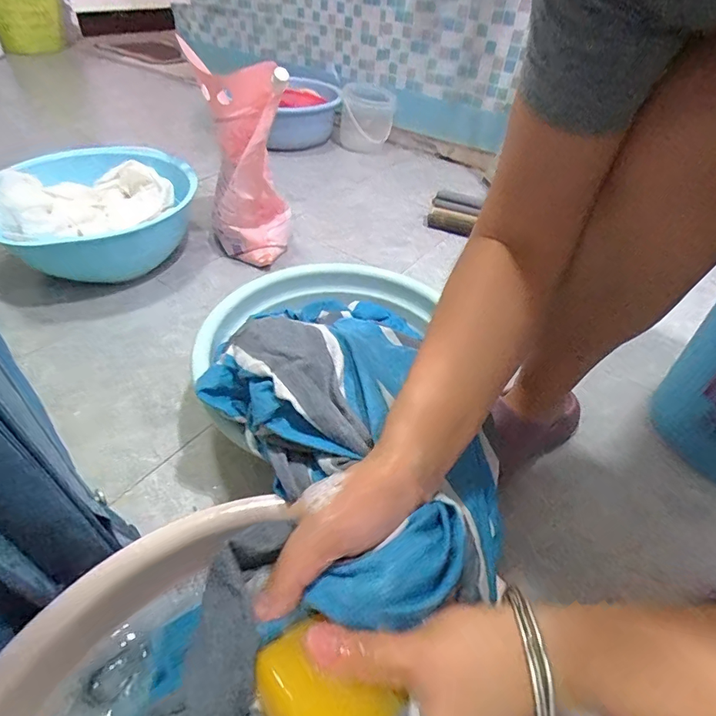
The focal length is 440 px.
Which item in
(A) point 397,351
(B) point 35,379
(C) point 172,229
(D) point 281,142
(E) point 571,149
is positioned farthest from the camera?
(D) point 281,142

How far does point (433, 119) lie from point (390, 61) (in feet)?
0.635

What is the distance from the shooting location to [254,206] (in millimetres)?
775

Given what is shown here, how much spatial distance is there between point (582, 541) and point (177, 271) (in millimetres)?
775

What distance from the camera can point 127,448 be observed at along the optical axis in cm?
55.1

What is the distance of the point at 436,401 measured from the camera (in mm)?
276

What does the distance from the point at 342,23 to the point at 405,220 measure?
2.226 feet

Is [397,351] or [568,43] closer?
[568,43]

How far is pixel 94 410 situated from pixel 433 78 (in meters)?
1.169

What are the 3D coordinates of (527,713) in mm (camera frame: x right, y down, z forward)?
(74, 155, 191)

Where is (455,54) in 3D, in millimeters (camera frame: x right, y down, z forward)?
(250, -780, 1126)

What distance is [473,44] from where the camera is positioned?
1.092 m

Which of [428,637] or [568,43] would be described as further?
[568,43]

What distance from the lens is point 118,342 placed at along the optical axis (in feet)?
2.260

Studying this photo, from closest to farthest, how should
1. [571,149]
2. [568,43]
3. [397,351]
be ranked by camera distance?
[568,43], [571,149], [397,351]

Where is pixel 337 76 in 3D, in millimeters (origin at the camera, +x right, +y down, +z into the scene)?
(-61, -843, 1313)

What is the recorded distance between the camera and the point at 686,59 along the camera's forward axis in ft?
0.764

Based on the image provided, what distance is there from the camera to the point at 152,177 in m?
0.830

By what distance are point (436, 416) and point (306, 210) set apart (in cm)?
82.4

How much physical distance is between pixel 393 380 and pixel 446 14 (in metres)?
1.110

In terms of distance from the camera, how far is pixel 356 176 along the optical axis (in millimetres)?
1181

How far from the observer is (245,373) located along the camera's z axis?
372 millimetres

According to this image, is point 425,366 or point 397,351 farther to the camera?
point 397,351
